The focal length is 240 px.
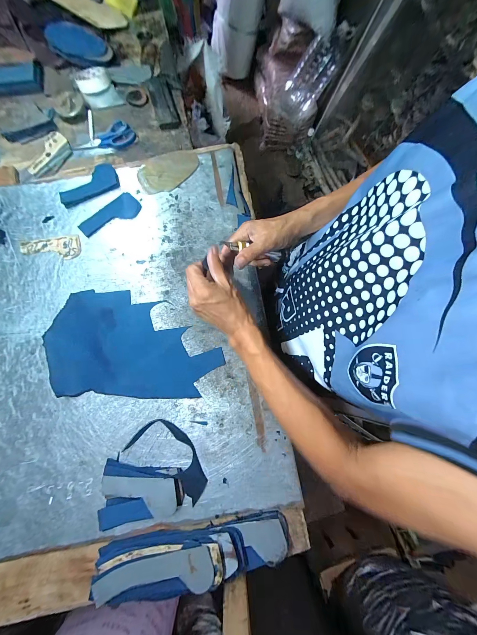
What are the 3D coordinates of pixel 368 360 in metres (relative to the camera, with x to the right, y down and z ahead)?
(0.134, 0.045, 0.243)

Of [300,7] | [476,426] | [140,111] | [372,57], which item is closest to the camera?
[476,426]

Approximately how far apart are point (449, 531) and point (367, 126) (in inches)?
74.67

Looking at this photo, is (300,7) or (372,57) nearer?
(372,57)

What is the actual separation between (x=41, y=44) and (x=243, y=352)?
3.341 feet

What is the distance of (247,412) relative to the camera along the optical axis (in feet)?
1.52

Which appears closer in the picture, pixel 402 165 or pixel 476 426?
pixel 476 426

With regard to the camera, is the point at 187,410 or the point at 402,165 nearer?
the point at 402,165

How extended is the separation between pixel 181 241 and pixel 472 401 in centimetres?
51.6

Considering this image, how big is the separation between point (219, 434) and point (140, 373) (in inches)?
7.76

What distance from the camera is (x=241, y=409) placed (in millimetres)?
464

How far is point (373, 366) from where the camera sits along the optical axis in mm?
236

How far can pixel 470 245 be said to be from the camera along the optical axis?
0.16m

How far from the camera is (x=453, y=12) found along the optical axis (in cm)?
90.1

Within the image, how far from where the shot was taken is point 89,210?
1.784 feet

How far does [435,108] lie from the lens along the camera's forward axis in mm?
1042

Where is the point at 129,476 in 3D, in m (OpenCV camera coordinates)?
(-0.199, 0.293, 0.432)

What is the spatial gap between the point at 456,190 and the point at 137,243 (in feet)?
1.73

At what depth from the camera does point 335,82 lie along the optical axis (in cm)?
132.6

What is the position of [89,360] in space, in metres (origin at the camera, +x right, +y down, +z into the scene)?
(-0.295, 0.085, 0.468)

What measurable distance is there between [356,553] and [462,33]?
85.09 inches

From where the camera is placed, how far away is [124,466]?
439mm

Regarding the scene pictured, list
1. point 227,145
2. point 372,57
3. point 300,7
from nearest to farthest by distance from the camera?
1. point 227,145
2. point 372,57
3. point 300,7
